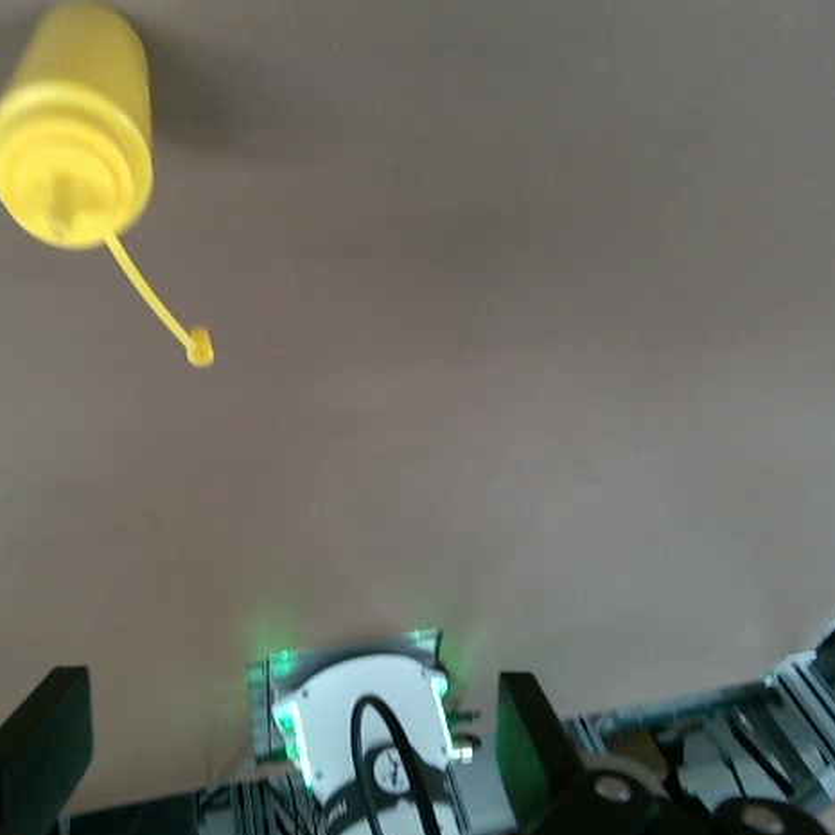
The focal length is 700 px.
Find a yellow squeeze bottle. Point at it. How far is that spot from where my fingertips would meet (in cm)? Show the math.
Where the fingertips would meet: pixel (301, 687), depth ≈ 16.4 cm
Yellow squeeze bottle: pixel (69, 124), depth ≈ 19.6 cm
Ahead = object depth - fingertip depth = 19.6 - 16.4 = 3.2 cm
Right of the fingertips ≈ -6.8 cm
Down from the fingertips ≈ -14.8 cm
Distance = √(ahead² + right² + down²) = √(3.2² + (-6.8)² + (-14.8)²) = 16.6 cm
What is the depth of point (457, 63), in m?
0.345
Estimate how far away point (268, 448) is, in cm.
48.8
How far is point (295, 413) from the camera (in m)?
0.473
